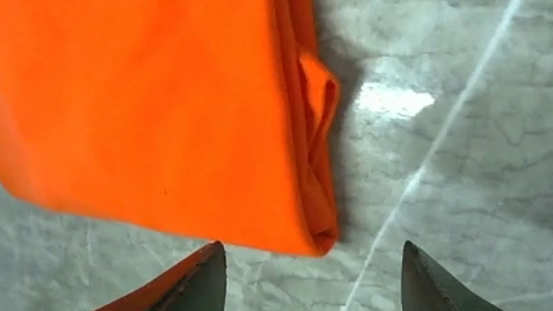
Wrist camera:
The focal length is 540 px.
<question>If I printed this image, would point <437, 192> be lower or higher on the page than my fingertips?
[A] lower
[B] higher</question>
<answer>[B] higher</answer>
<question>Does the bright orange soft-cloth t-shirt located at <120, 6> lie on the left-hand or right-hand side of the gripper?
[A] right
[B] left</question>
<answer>[B] left</answer>
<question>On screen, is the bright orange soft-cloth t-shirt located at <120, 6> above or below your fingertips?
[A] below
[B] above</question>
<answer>[B] above</answer>
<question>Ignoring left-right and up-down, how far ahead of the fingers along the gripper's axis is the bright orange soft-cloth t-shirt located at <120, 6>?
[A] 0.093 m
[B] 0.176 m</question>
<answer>[A] 0.093 m</answer>
